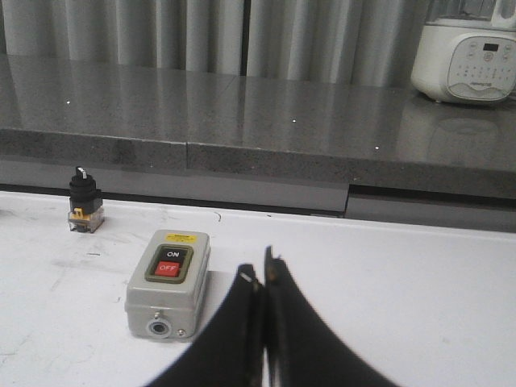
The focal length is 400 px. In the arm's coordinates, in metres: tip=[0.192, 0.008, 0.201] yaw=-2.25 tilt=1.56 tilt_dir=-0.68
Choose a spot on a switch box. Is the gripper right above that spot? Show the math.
Switch box: at (167, 284)
Spot straight below the gripper: below the image
Offset right in the image ≈ -0.073 m
Offset up in the image ≈ 0.176 m
Image right, in the arm's axes = (cos(yaw), sin(yaw)) = (cos(-2.25), sin(-2.25)) = (-0.628, -0.778)
Image up, in the arm's axes = (-sin(yaw), cos(yaw)) = (0.778, -0.628)
Move = offset right × image right + offset up × image up = -0.073 × (-0.628, -0.778) + 0.176 × (0.778, -0.628) = (0.183, -0.054) m
Goal = tip + move = (0.192, 0.008) + (0.183, -0.054) = (0.375, -0.046) m
Length of the move = √(0.183² + (-0.054)²) = 0.191 m
Lined up (within 0.02 m)? 0.191 ≥ 0.02, so no
